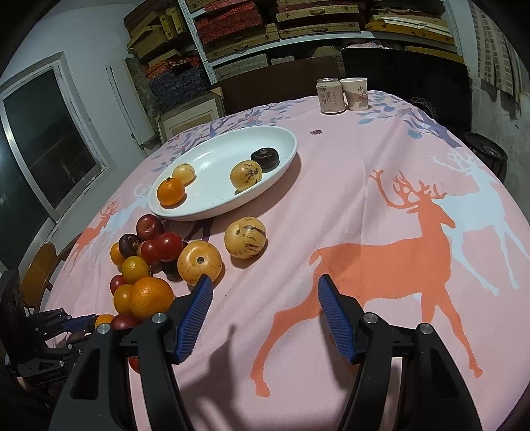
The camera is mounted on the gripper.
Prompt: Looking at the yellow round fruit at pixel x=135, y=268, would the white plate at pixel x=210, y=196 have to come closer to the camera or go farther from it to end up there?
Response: Closer.

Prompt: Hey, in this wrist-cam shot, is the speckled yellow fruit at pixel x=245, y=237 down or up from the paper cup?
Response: Down.

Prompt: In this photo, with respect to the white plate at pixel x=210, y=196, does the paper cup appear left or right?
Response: Right.

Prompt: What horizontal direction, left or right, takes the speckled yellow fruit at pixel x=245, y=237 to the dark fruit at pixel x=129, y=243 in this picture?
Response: Left.

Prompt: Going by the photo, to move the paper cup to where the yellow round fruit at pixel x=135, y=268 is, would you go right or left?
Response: Left.

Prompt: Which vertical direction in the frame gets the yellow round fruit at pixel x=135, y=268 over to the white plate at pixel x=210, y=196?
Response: Up.

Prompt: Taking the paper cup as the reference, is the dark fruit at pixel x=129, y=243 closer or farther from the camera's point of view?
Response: Closer.

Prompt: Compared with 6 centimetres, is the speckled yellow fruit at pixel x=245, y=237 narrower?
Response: Yes.

